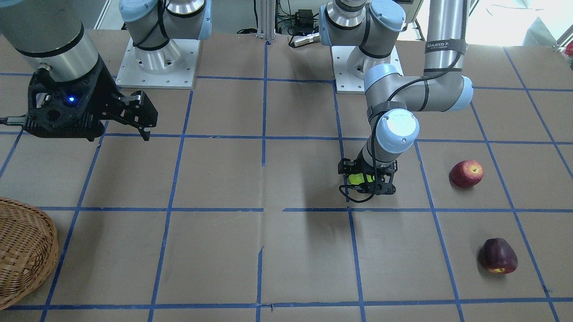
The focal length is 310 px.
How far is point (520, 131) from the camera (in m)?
1.032
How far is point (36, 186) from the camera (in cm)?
85.7
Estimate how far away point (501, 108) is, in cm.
107.3
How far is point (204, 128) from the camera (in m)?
0.982
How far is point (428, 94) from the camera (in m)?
0.639
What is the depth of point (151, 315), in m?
0.712
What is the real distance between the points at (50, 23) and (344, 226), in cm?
72.3
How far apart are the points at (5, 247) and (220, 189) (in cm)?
52.2
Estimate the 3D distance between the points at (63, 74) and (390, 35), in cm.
87.2
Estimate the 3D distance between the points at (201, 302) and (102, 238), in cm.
30.9
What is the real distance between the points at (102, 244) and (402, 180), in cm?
83.2
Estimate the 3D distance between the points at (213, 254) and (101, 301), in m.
0.266
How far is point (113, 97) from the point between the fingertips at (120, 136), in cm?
11.7
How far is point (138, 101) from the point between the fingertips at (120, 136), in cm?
12.1
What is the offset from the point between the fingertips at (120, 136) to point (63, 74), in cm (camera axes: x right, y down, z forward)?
2.8, -5.8, -17.6
